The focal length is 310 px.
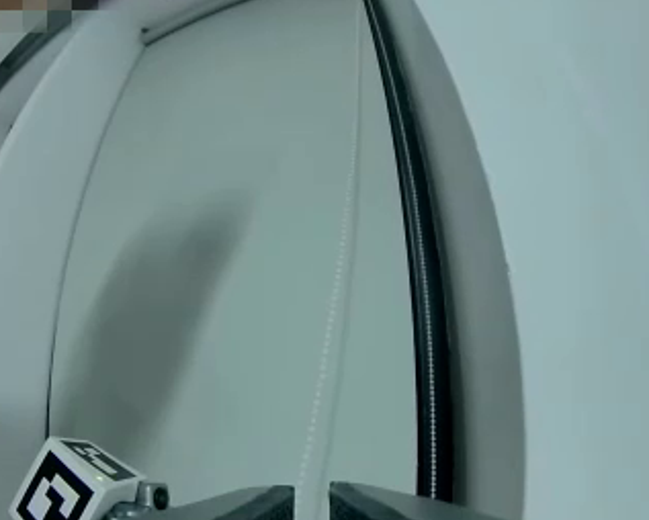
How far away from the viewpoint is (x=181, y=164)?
0.613m

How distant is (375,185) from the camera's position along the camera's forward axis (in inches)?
18.74

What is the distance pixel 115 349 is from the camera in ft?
1.521

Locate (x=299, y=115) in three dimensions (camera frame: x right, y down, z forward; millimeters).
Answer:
(-45, -277, 591)

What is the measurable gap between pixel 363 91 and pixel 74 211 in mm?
714

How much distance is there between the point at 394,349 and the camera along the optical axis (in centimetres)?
35.8

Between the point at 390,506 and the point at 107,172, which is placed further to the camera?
the point at 107,172

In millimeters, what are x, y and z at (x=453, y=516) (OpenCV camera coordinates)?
(35, 65, 60)

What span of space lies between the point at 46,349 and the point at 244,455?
545mm

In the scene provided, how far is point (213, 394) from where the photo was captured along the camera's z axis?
37.9 cm

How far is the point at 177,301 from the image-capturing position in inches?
18.34

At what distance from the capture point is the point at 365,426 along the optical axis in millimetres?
325

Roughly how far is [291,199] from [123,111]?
70.1cm

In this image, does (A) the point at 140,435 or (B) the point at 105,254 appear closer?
(A) the point at 140,435

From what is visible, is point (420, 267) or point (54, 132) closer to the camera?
point (420, 267)

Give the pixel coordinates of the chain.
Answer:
[330,308]

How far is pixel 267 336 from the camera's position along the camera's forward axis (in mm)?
399

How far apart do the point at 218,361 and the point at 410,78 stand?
604 millimetres
